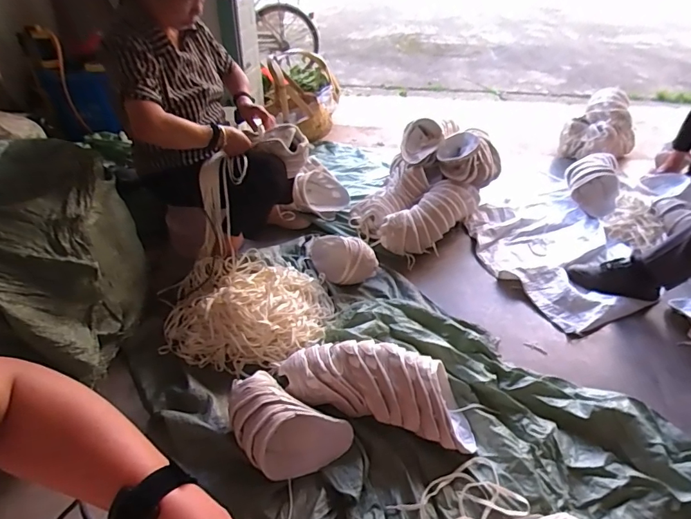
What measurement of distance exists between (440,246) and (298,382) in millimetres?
870

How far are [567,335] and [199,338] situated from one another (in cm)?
107.4

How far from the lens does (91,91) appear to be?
1681 mm

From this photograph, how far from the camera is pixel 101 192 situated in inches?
41.07

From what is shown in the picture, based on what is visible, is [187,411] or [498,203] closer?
[187,411]

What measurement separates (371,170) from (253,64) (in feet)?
2.76

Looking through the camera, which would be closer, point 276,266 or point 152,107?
point 152,107

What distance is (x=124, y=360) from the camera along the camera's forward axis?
44.88 inches

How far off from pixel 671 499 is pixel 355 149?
1798 millimetres

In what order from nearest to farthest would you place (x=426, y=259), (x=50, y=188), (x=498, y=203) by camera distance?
1. (x=50, y=188)
2. (x=426, y=259)
3. (x=498, y=203)

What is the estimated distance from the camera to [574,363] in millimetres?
1278

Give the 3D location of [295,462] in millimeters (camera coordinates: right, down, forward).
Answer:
(-106, 430, 940)

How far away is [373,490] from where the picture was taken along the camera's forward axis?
3.071 ft

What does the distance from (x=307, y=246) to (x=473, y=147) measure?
2.347 ft

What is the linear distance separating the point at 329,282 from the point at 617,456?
889 millimetres

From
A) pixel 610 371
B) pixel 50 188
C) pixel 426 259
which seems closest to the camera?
pixel 50 188

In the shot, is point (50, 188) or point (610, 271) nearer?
point (50, 188)

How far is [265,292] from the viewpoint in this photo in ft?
4.04

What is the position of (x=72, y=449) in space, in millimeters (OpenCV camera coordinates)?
(-210, 146, 341)

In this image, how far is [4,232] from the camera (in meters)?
0.84

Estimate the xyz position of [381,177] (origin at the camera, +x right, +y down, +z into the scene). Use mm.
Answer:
(169, -382, 2061)

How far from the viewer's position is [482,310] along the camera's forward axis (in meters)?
1.41

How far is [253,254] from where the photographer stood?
140.5 centimetres
